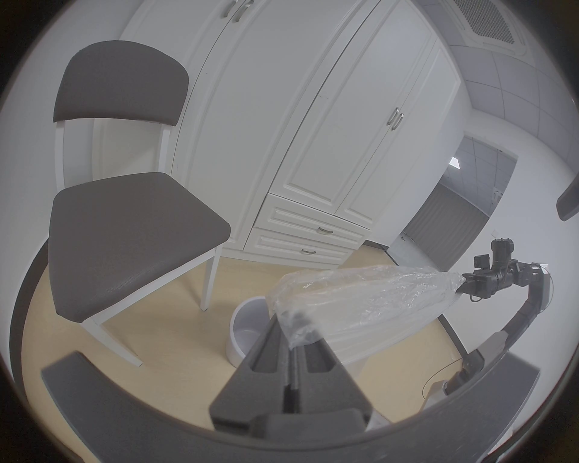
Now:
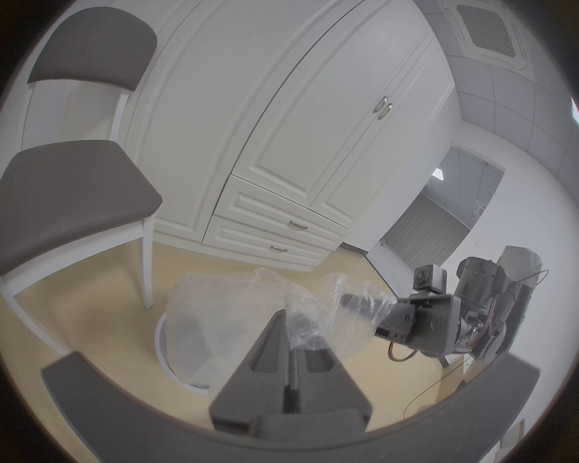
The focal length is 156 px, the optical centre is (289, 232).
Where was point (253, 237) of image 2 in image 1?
[287, 243]
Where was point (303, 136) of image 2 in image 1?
[328, 154]
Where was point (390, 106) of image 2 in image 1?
[402, 115]
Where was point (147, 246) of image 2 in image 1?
[215, 263]
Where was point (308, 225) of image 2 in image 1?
[334, 229]
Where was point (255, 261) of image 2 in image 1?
[287, 263]
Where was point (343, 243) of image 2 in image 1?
[366, 241]
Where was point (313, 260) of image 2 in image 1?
[338, 259]
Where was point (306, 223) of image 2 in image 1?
[332, 227]
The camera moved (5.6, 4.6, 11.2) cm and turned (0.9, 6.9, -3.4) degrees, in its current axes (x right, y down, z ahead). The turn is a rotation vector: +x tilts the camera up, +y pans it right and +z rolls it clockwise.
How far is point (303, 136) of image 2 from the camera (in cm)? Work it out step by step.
Match in image 1: (328, 154)
Lens distortion: too large to triangulate
Depth ≈ 53.1 cm
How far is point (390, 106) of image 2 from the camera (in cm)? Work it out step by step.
Match in image 1: (402, 115)
Lens distortion: too large to triangulate
Depth ≈ 51.3 cm
